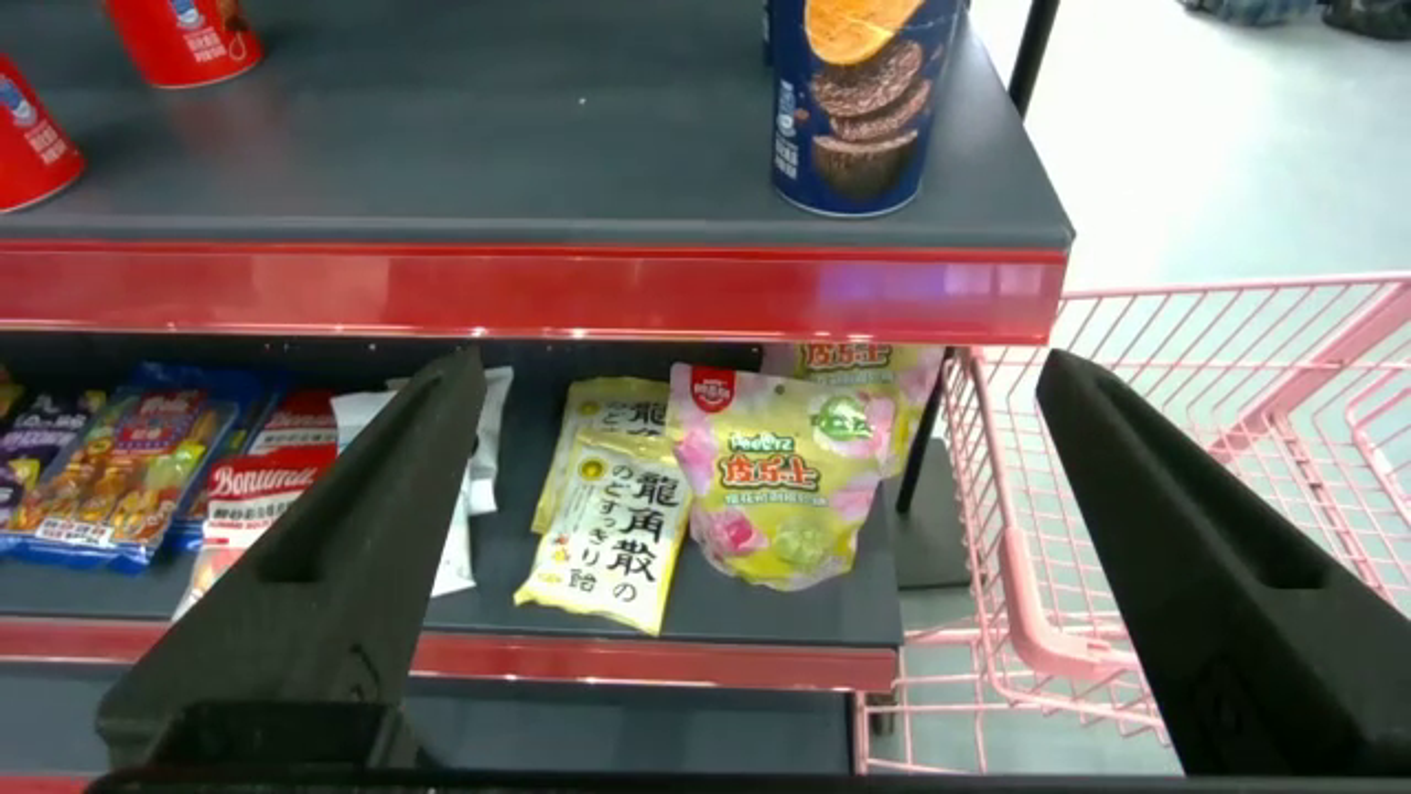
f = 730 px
> Give me the range from the camera to the yellow bag seen at (x=605, y=561). Answer in centimetres.
63.2
> Measure the width of the yellow bag seen at (x=605, y=561) from the image. Answer in centimetres.
11.6
> What is the maximum extent of the yellow bag seen at (x=605, y=561), in centimetres?
17.7
> distance from camera to the red can seen at (x=188, y=36), in centimetres?
39.8
